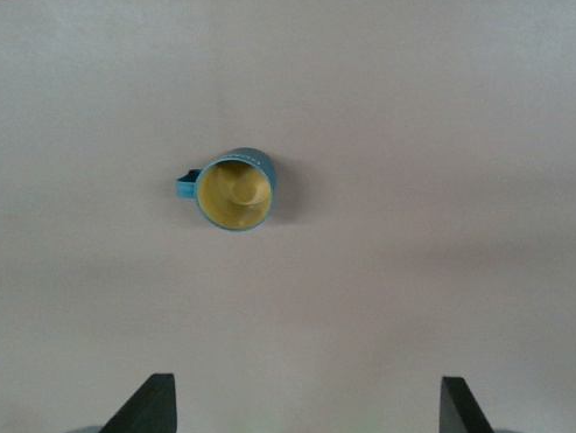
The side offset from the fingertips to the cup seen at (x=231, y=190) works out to 5 inches left.
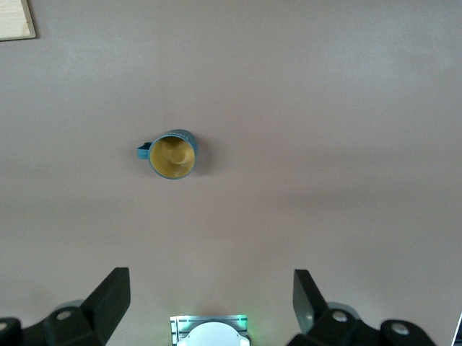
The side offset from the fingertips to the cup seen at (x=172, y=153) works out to 4 inches left.
